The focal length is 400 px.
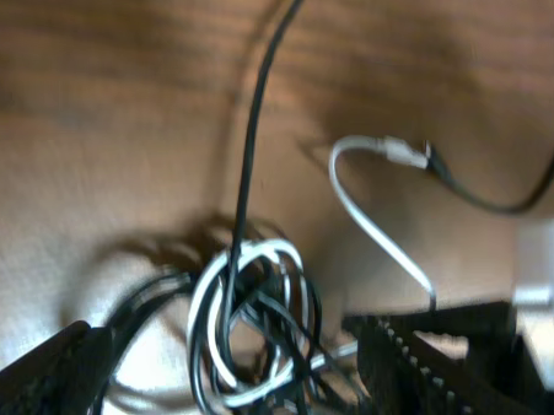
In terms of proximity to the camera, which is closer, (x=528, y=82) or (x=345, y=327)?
(x=345, y=327)

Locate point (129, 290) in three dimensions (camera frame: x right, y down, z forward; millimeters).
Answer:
(-68, 38, 177)

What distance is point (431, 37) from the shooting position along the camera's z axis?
0.865ft

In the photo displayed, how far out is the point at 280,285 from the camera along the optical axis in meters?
0.22

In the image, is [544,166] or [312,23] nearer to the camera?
[312,23]

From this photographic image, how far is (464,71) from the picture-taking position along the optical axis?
0.938ft

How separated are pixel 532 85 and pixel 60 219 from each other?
35.5cm

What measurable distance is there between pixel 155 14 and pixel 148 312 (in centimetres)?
13.3

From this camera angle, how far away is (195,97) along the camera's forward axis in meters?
0.18

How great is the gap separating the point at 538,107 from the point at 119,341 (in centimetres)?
35.7

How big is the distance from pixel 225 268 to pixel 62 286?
0.237 feet

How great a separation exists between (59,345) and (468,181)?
0.969 feet

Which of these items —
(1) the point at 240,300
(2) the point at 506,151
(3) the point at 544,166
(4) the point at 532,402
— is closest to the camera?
(4) the point at 532,402

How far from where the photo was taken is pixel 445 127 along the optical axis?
282 mm

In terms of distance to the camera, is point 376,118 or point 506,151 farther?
point 506,151

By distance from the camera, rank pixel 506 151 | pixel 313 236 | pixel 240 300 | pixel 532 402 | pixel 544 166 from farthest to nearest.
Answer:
1. pixel 544 166
2. pixel 506 151
3. pixel 313 236
4. pixel 240 300
5. pixel 532 402

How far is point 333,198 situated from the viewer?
23.6 cm

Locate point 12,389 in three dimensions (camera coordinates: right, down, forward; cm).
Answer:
(-4.2, 2.9, 5.9)

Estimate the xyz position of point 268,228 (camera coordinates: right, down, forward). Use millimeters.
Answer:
(-5, 11, 214)

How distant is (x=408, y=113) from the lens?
26.1cm

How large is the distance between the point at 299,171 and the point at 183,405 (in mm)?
136

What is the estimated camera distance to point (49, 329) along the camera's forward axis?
0.525 ft

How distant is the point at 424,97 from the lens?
26.7 cm
